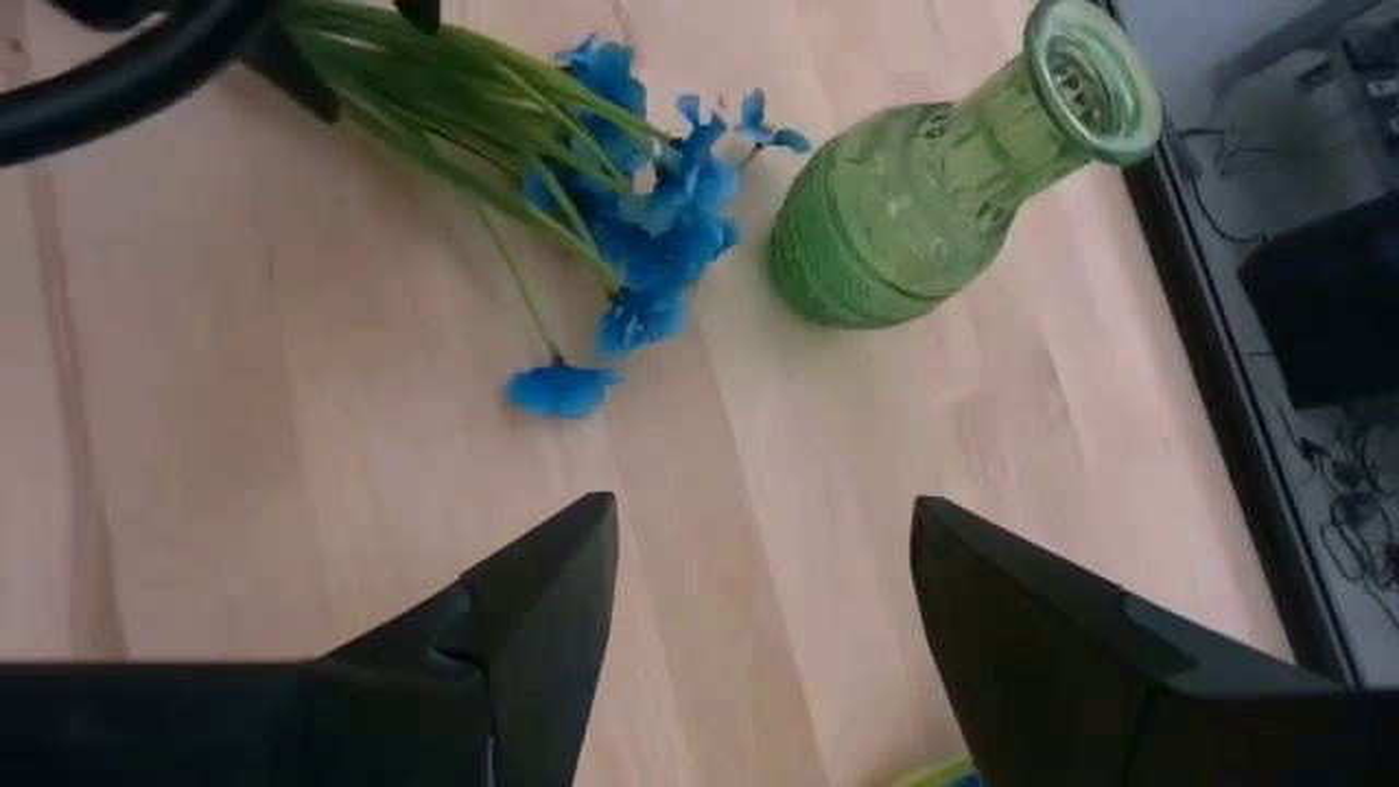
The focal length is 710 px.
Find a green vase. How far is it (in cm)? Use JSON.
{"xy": [941, 186], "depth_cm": 21.9}
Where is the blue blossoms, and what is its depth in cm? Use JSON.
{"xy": [654, 208], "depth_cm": 21.3}
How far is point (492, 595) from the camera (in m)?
0.069
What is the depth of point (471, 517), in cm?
22.1
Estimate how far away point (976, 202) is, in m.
0.218
